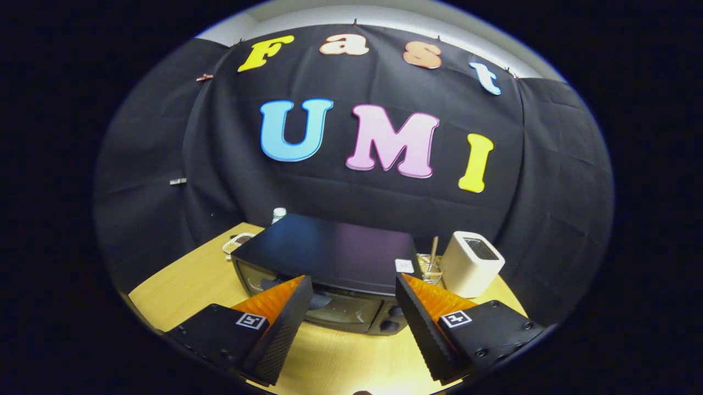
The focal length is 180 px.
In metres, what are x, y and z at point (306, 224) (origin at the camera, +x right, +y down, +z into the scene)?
(-0.111, 0.051, 0.389)

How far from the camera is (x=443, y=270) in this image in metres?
0.507

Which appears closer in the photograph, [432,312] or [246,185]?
[432,312]

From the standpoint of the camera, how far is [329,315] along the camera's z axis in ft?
0.812

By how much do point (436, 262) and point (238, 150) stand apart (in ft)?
3.362

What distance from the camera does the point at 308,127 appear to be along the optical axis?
0.696m

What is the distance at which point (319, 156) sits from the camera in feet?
2.422

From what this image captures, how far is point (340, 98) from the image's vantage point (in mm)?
659

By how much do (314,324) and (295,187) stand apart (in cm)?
64.7

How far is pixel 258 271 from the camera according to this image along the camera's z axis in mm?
228

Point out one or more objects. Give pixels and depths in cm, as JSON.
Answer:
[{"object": "toaster oven", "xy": [330, 263], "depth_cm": 26.2}]

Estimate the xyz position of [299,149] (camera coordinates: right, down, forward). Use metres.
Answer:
(-0.249, -0.277, 0.726)

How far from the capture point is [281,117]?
26.68 inches

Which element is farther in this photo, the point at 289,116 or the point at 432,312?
the point at 289,116

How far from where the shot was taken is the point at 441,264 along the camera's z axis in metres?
0.534

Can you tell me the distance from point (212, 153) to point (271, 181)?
420 millimetres

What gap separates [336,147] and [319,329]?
0.730 meters

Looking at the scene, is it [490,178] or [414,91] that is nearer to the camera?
[414,91]
